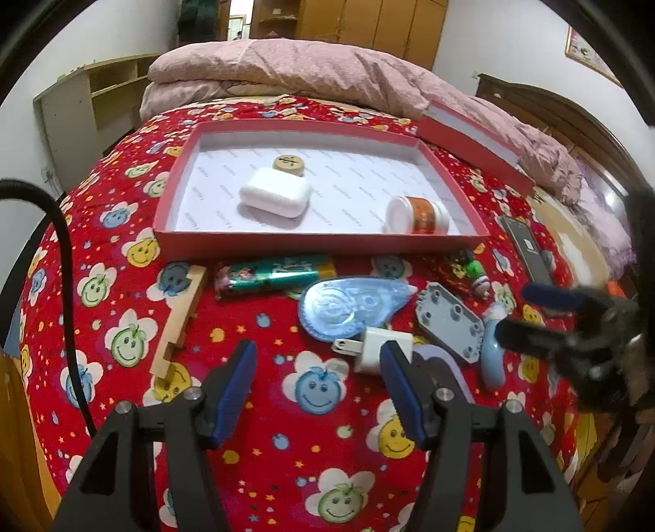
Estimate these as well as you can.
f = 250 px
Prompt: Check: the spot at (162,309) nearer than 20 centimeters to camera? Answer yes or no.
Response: yes

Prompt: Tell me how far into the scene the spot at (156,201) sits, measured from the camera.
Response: 18.5 centimeters

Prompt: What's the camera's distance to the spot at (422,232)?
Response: 17.8 centimeters

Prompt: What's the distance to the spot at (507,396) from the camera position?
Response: 14.8 centimeters

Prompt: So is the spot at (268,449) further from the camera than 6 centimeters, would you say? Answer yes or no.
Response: yes

